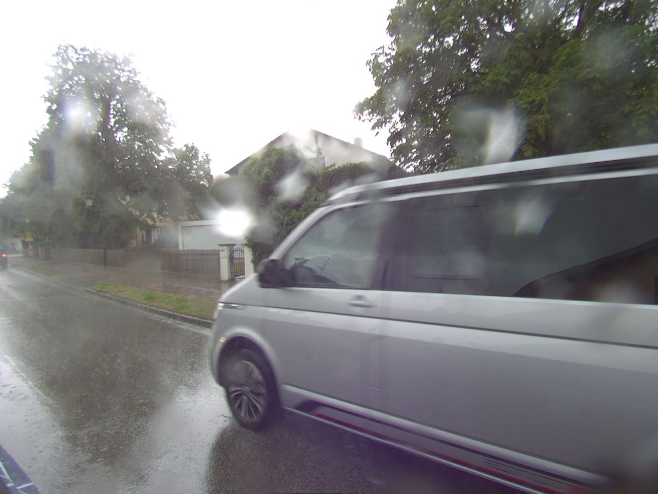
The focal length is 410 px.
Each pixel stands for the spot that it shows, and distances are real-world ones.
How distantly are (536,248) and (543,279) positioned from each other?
0.16 meters

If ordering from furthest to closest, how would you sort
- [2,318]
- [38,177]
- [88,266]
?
[38,177] > [88,266] > [2,318]

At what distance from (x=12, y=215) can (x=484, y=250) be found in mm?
60211

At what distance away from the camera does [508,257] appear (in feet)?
7.05

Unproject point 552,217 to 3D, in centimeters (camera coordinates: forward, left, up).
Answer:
(203, -109, 14)

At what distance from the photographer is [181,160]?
29.8 metres

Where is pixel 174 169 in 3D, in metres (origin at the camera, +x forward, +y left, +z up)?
(32.41, 12.39, 6.01)

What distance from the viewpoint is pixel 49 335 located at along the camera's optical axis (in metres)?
7.18

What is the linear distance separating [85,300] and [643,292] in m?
13.4

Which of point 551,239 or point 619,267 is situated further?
point 551,239

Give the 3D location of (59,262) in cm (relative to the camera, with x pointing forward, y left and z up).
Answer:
(3441, 2308, -124)

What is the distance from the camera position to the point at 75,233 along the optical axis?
3161 centimetres

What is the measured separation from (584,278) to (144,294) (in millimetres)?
12429

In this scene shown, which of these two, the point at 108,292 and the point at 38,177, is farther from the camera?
the point at 38,177

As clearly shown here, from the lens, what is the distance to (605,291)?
1881 millimetres

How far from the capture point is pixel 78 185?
2796 centimetres

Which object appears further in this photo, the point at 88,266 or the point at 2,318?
the point at 88,266

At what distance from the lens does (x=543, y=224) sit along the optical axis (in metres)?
2.07

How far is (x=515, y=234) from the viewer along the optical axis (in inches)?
84.3

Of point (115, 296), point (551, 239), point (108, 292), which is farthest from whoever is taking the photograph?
point (108, 292)

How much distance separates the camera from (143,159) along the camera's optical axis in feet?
111

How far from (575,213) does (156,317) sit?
9463mm

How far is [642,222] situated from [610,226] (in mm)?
288
